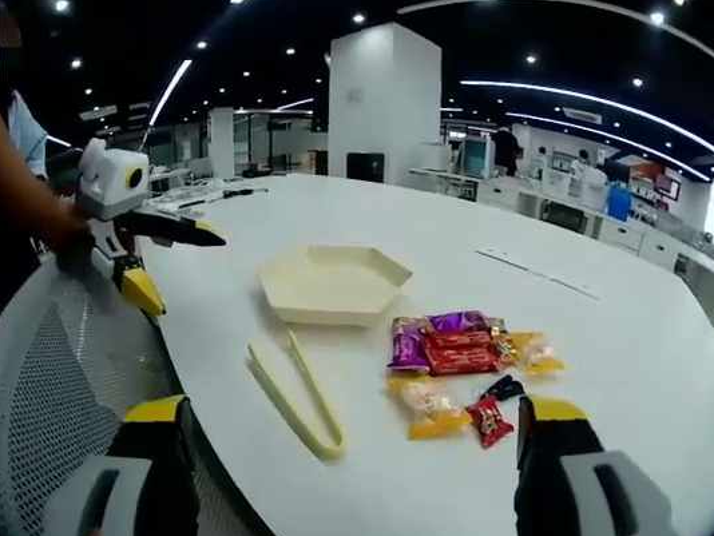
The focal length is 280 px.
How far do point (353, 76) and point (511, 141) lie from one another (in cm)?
249.6

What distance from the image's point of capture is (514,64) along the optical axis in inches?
121.30

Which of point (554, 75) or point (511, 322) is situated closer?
point (511, 322)

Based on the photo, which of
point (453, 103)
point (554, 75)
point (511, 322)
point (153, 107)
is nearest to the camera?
point (511, 322)

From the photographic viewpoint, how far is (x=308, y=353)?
281 mm

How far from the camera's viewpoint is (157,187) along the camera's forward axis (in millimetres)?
4219

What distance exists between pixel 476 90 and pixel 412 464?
21.247 feet

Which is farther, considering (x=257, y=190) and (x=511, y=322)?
(x=257, y=190)

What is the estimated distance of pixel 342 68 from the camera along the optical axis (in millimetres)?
2950

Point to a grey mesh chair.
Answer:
[28,354]

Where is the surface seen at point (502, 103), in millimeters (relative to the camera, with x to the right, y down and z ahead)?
(3224, -3702, 4902)

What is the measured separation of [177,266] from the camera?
46.7cm

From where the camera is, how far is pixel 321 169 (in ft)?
12.437

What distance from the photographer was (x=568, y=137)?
4.562 m

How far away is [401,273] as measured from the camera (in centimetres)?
40.2

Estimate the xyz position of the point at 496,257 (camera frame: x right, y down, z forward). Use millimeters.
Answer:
(297, -24, 548)

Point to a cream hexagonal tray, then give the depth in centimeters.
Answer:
(333, 282), 41.5 centimeters

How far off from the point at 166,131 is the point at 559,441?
711.4 cm

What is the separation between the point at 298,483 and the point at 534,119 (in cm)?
718.8
